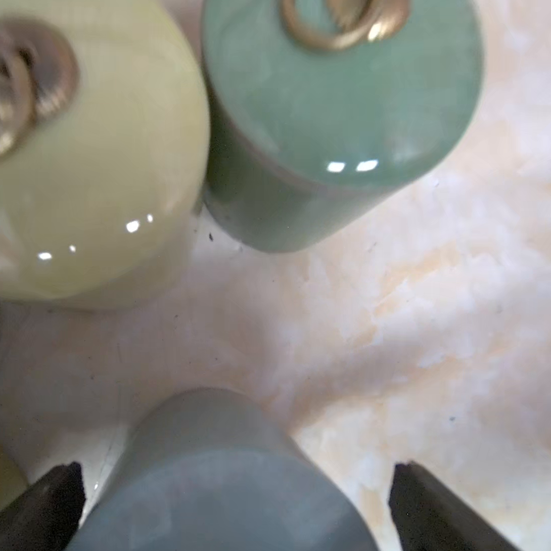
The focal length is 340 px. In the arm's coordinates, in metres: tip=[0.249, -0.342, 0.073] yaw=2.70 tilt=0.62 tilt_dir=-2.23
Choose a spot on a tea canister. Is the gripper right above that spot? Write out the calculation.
Tea canister: pixel (216, 515)
Going straight down, the gripper lands at: (232, 482)
Offset right in the picture ≈ -0.007 m
Offset up in the picture ≈ 0.003 m
Picture right, in the arm's axes = (cos(yaw), sin(yaw)) = (cos(2.70), sin(2.70)) = (-0.904, 0.427)
Picture up, in the arm's axes = (-sin(yaw), cos(yaw)) = (-0.427, -0.904)
Move = offset right · picture right + offset up · picture up = -0.007 · (-0.904, 0.427) + 0.003 · (-0.427, -0.904) = (0.005, -0.006) m
Goal = tip + move = (0.249, -0.342) + (0.005, -0.006) = (0.254, -0.348) m
Length of the move = √(0.005² + (-0.006)²) = 0.008 m
Lined up (within 0.02 m)? 0.008 < 0.02, so yes
